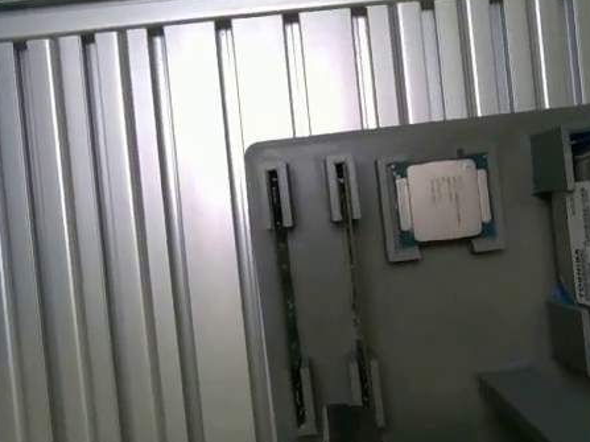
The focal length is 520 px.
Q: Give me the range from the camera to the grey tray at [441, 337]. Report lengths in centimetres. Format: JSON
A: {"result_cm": 29.2}
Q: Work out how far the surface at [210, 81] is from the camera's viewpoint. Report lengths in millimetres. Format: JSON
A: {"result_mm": 304}
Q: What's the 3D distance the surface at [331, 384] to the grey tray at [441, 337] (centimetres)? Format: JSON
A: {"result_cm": 6.8}
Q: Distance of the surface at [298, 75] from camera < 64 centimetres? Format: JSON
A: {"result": true}
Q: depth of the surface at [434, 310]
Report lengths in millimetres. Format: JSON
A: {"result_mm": 292}
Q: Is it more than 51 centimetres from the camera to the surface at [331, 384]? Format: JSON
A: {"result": false}
